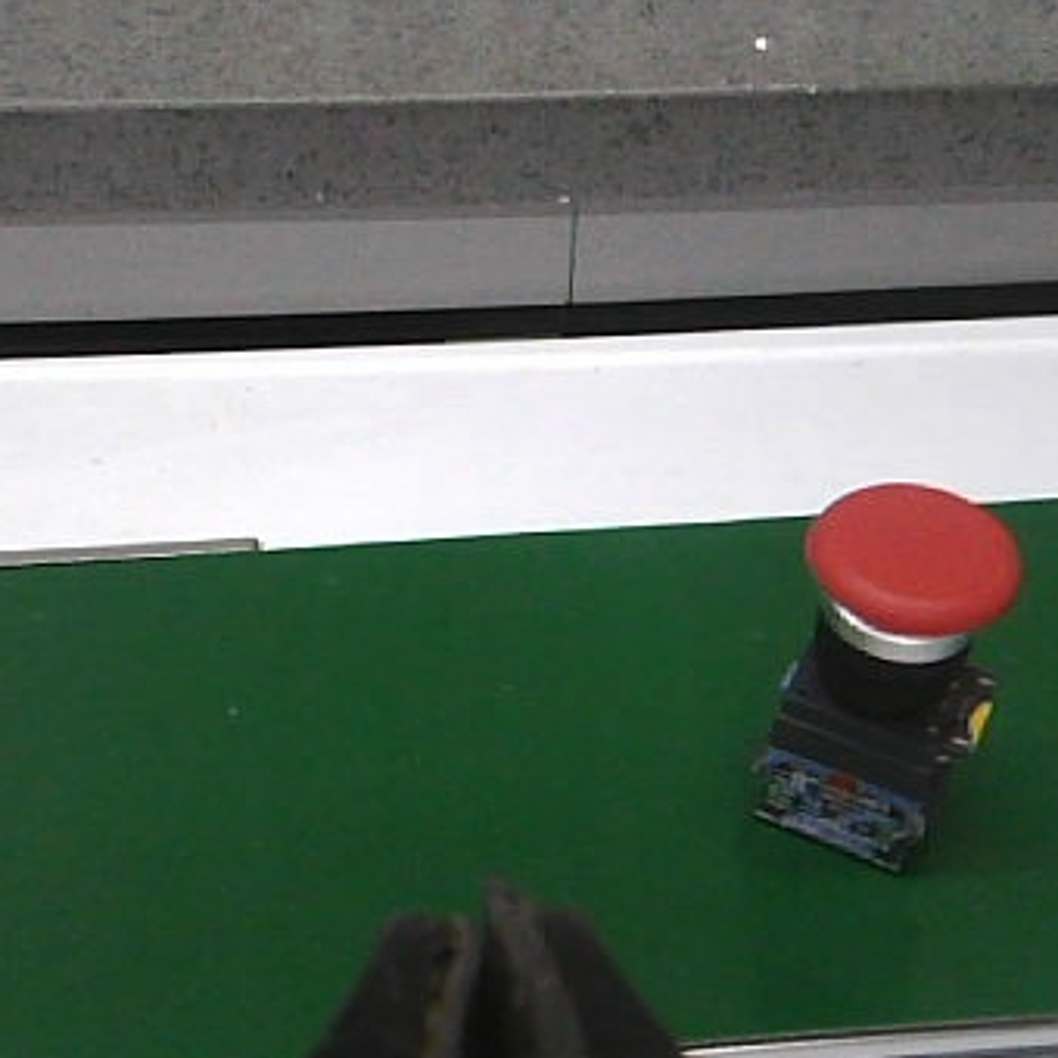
Q1. I'm about to grab the red button seen at (x=916, y=558). How wide is it? (in mm) No need to be exact. Reply in plain English.
A1. Probably around 38 millimetres.

Q2. the depth at the red button seen at (x=916, y=558)? (in mm) No need to be exact. Reply in plain English.
A2. The depth is 280 millimetres.

